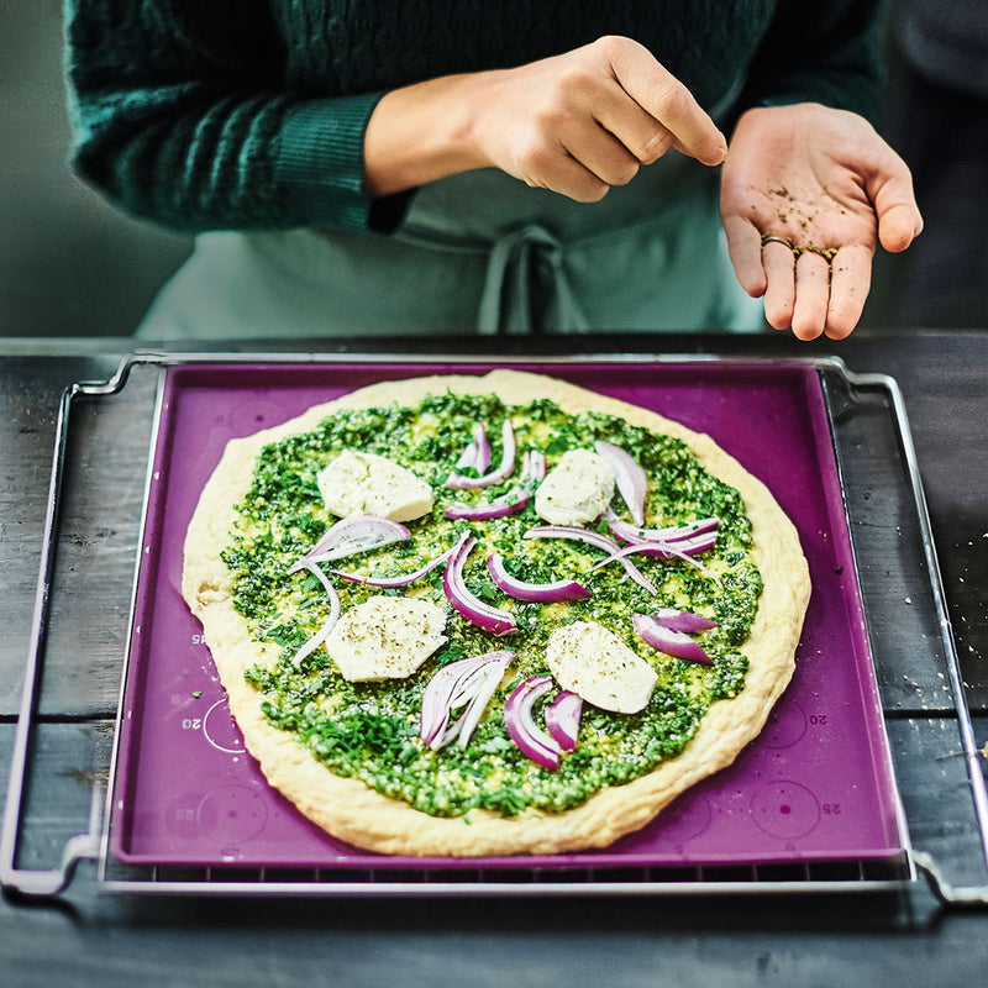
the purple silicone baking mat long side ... 360 millimetres.
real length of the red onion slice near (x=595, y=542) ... 72 millimetres.
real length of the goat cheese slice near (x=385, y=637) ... 60 millimetres.
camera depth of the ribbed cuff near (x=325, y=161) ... 910 millimetres.
